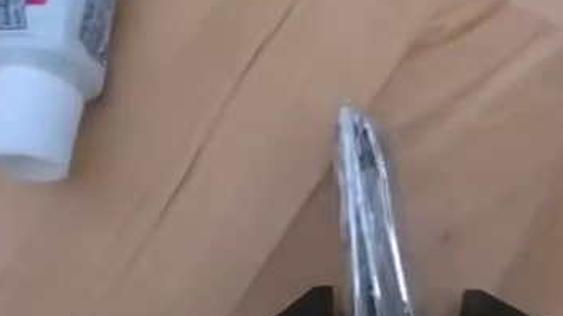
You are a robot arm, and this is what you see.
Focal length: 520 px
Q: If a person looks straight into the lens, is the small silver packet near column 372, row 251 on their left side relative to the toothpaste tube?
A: Yes
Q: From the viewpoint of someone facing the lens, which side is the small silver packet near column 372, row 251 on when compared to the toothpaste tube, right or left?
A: Left
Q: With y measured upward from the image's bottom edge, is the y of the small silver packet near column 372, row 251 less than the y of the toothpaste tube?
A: Yes
